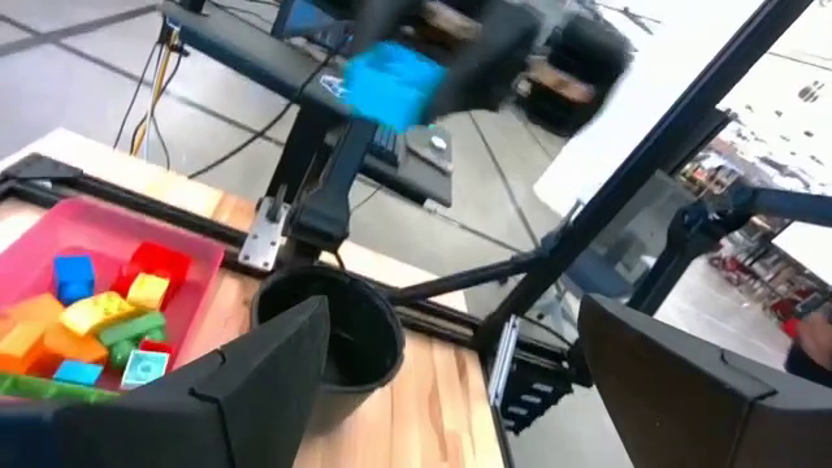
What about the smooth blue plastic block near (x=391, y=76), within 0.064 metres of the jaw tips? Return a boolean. False
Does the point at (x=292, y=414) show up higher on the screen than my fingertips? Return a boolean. False
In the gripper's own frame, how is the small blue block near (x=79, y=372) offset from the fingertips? 0.329 metres to the left; 0.196 metres down; 0.226 metres forward
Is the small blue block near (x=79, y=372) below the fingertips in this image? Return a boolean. True
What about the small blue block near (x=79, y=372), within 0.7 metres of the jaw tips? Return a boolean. True
